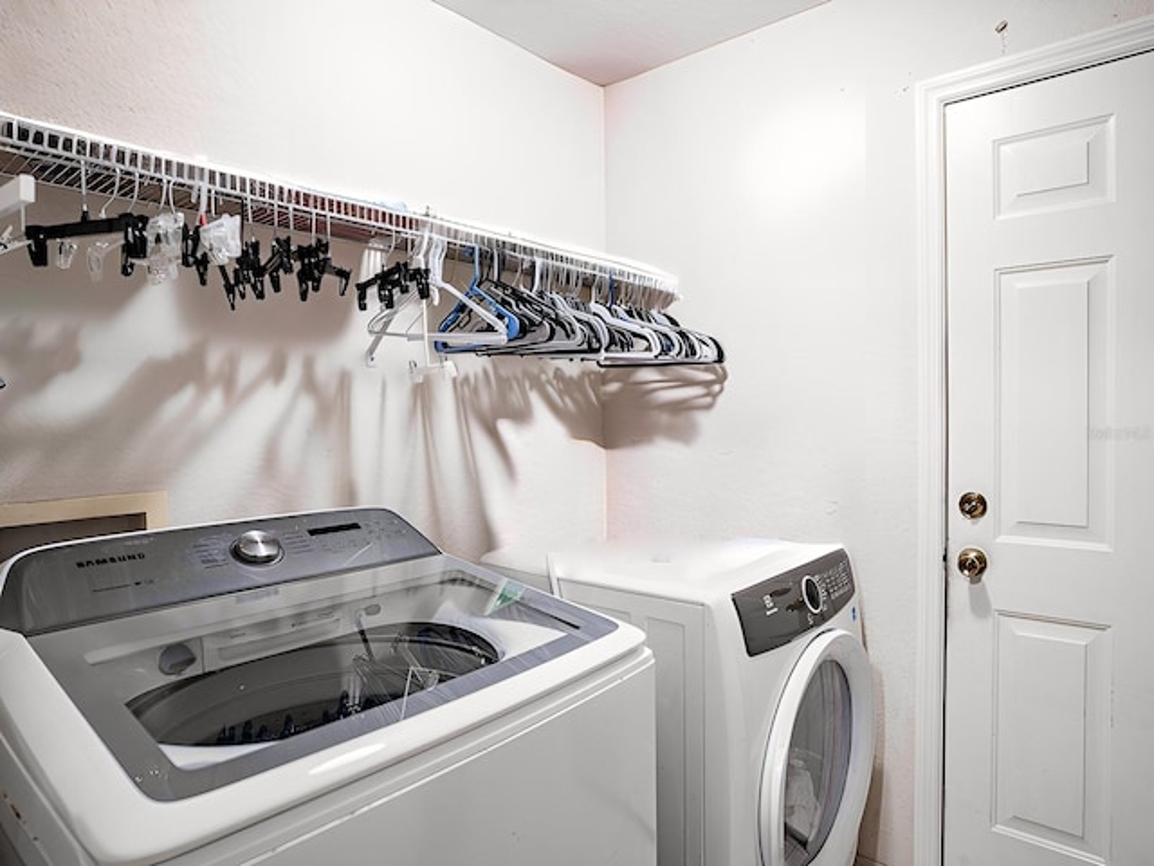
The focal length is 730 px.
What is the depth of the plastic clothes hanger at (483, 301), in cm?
171.1
